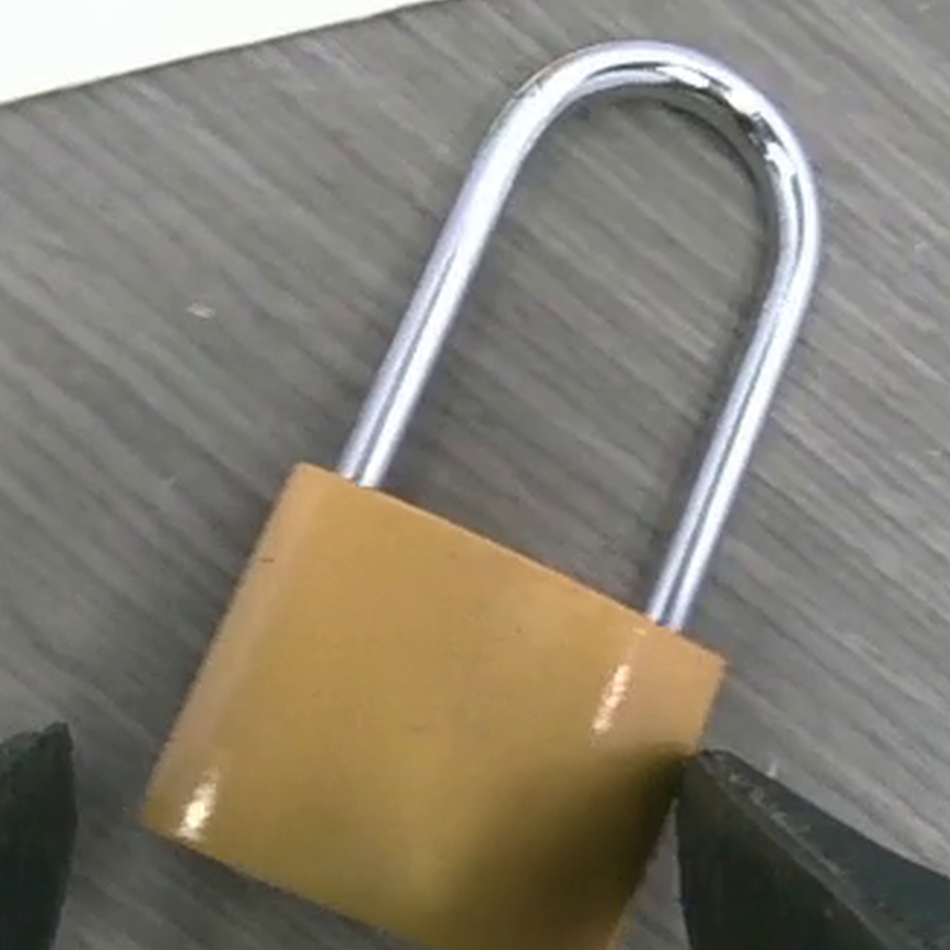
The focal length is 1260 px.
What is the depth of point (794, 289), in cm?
16.0
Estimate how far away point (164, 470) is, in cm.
15.6
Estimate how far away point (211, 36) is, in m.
0.157
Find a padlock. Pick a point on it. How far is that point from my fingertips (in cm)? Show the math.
Where the fingertips would meet: at (359, 773), depth ≈ 14.9 cm
Padlock: at (444, 715), depth ≈ 14.3 cm
Forward = object depth − fingertip depth = 14.3 − 14.9 = -0.6 cm
Right of the fingertips ≈ 1.0 cm
Down from the fingertips ≈ -0.7 cm
Distance = √(forward² + right² + down²) = √((-0.6)² + 1.0² + (-0.7)²) = 1.4 cm
